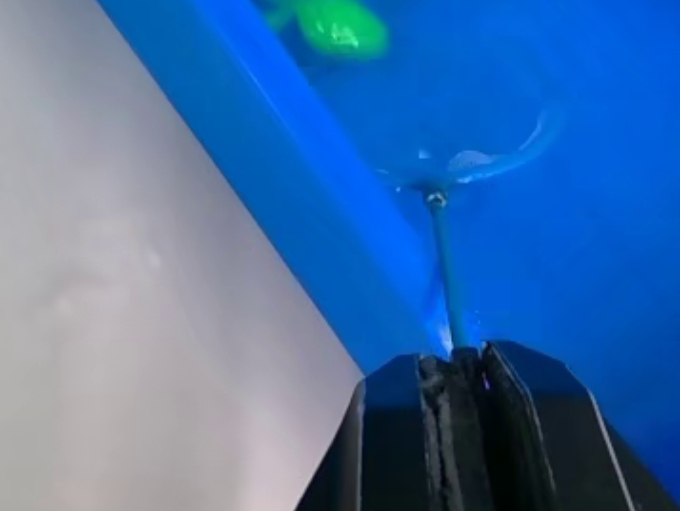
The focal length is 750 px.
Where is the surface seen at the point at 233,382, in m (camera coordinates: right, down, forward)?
(-0.026, 0.031, 0.187)

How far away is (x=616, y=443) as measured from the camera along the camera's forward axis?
0.066 meters

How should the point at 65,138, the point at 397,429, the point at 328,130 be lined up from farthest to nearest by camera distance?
the point at 65,138 → the point at 328,130 → the point at 397,429

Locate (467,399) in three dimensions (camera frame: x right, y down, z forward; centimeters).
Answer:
(1.4, 1.5, 7.8)

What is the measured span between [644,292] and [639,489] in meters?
0.161

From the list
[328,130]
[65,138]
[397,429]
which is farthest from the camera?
[65,138]

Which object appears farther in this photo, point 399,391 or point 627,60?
point 627,60

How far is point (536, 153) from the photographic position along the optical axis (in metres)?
0.216

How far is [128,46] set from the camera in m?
0.207

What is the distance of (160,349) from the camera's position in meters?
0.186

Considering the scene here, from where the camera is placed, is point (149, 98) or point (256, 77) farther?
point (149, 98)

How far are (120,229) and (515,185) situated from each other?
0.107 m

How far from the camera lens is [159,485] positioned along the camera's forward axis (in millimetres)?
176

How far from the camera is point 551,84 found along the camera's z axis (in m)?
0.223

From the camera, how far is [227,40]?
0.147 metres

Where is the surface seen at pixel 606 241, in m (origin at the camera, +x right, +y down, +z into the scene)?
(0.078, -0.004, 0.213)

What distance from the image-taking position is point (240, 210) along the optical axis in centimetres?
19.9

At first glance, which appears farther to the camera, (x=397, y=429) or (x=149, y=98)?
(x=149, y=98)

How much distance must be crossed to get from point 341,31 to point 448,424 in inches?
5.96

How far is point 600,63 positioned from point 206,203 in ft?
0.422

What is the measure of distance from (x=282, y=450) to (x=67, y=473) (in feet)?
0.160

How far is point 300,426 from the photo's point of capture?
0.608 ft

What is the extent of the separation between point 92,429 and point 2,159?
7.1 cm
